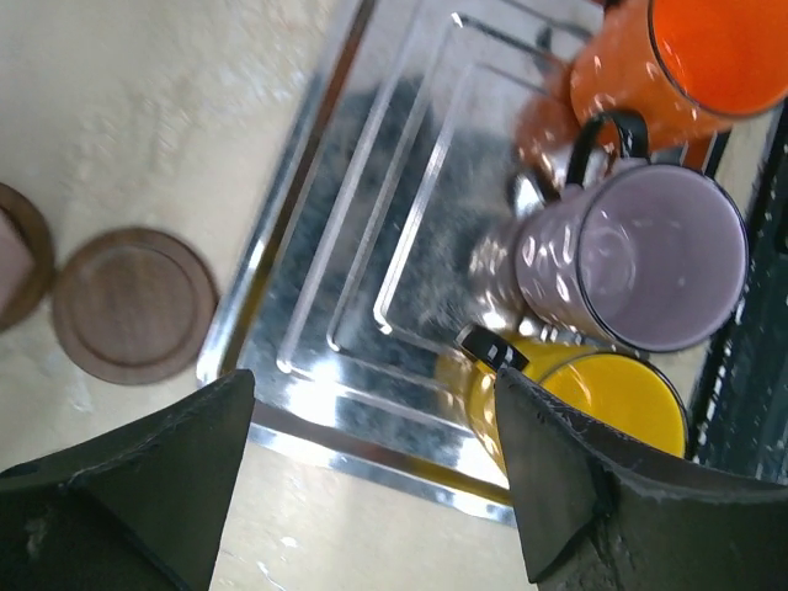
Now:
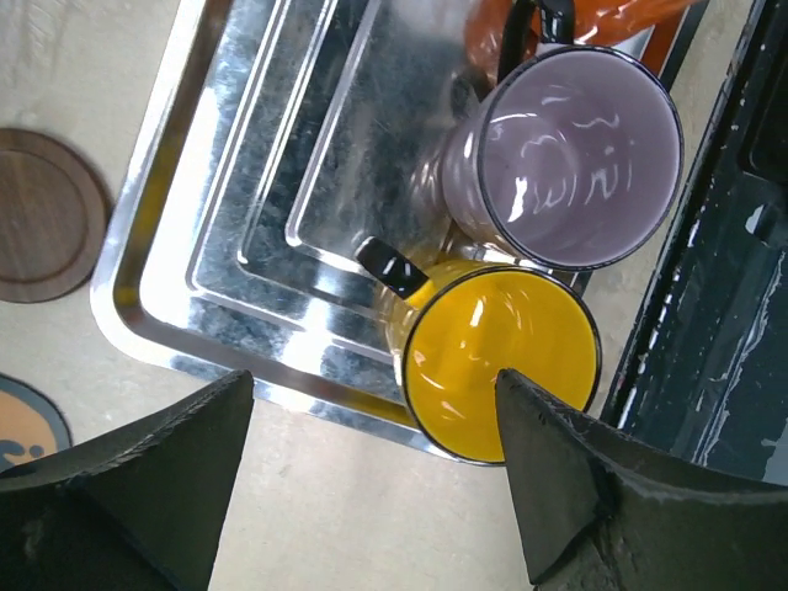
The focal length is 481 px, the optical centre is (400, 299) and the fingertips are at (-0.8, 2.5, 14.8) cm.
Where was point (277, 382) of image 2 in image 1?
[365, 458]
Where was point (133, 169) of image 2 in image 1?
[241, 261]
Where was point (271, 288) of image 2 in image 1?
[359, 368]
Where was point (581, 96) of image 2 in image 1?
[656, 203]
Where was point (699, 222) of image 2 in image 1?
[745, 301]
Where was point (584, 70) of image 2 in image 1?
[662, 183]
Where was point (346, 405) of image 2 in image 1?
[430, 480]
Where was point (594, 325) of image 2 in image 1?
[679, 400]
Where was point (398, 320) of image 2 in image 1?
[479, 397]
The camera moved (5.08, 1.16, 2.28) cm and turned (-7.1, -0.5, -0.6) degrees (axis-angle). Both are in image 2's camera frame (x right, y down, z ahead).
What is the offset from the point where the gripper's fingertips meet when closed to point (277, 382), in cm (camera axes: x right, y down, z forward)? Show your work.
In image 1: (365, 458)
Lens distortion: small
With the camera's turn undone = (365, 458) rotated by (7.1, 0.5, 0.6) degrees = (369, 394)
Shift in x = 369 - 277 = 92 px
Pixels from centre = 369 - 400 = -31 px
Depth = (focal length * move right - pixels from centre * move ahead) / shift = (481 * 5.08 - (-31) * 2.28) / 92 = (2443.48 - (-70.68)) / 92 = 2514.16 / 92 = 27.3 cm
Right of the camera = (x - centre x) * depth / focal length = (277 - 400) * 27.3 / 481 = -7.0 cm
Down from the camera = (y - centre y) * depth / focal length = (382 - 299) * 27.3 / 481 = 4.7 cm
From the fingertips = (right, down, depth) - fingertips = (-7.0, 4.7, 27.3) - (-0.8, 2.5, 14.8) = (-6.2, 2.2, 12.5) cm
Between the fingers? no
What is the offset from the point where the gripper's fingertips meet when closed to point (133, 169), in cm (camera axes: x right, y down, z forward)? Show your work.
In image 1: (241, 261)
Lens distortion: small
With the camera's turn undone = (241, 261) rotated by (7.1, 0.5, 0.6) degrees = (244, 199)
Shift in x = 244 - 133 = 111 px
Pixels from centre = 244 - 400 = -156 px
Depth = (focal length * move right - pixels from centre * move ahead) / shift = (481 * 5.08 - (-156) * 2.28) / 111 = (2443.48 - (-355.68)) / 111 = 2799.16 / 111 = 25.2 cm
Right of the camera ≈ -14.2 cm
Down from the camera ≈ -6.9 cm
From the fingertips = (right, down, depth) - fingertips = (-14.2, -6.9, 25.2) - (-0.8, 2.5, 14.8) = (-13.4, -9.4, 10.4) cm
Between the fingers? no
